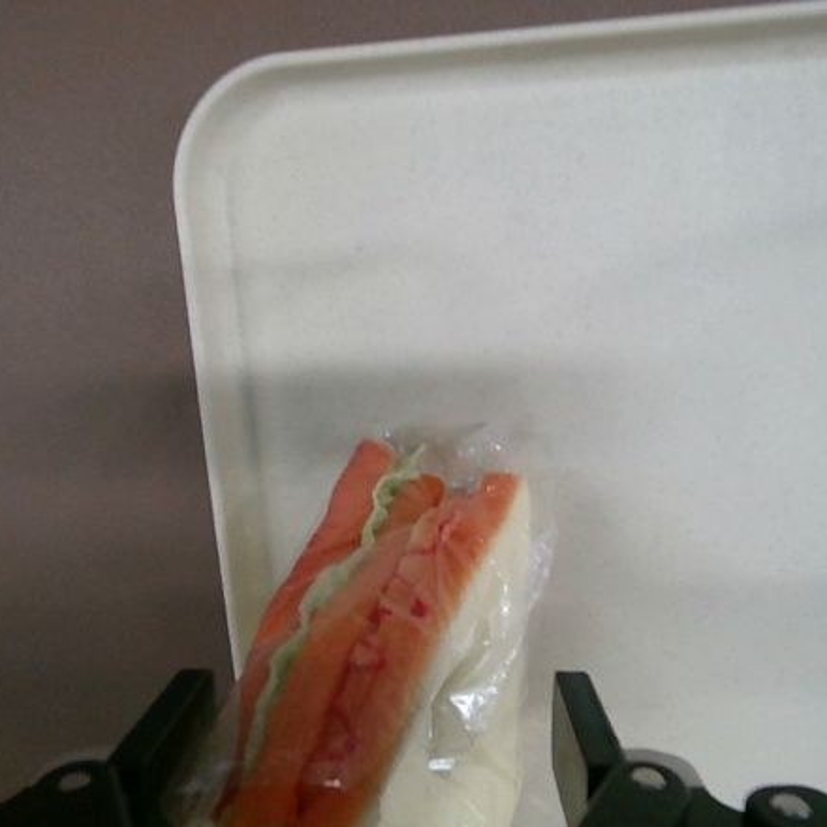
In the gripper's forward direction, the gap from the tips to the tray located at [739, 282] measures 0.049 m.
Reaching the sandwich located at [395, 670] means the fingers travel 0.002 m to the right, 0.009 m up and 0.007 m back.
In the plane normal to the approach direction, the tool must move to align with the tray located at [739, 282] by 0.093 m to the right and 0.094 m up.
